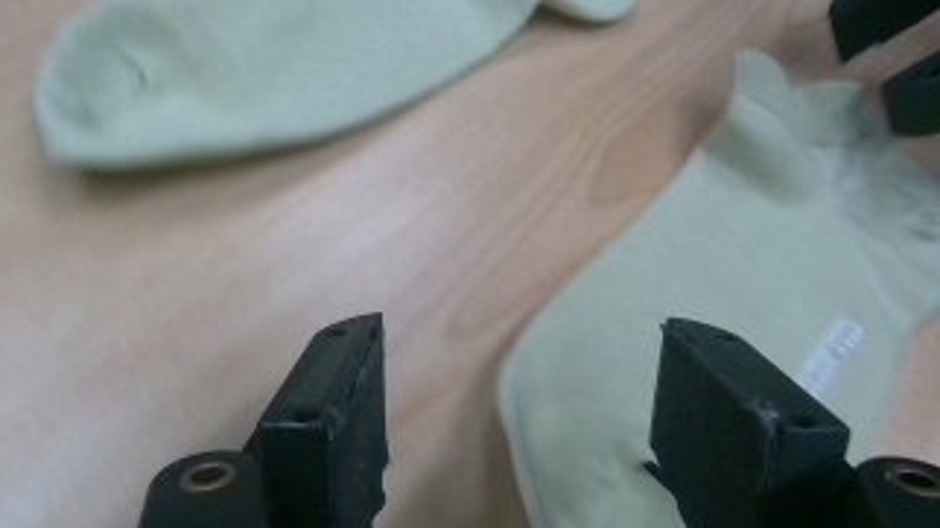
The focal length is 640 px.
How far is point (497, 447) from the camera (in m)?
0.133
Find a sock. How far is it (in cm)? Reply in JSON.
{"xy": [202, 77], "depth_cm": 16.3}
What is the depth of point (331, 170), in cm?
15.8
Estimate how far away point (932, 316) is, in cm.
17.7
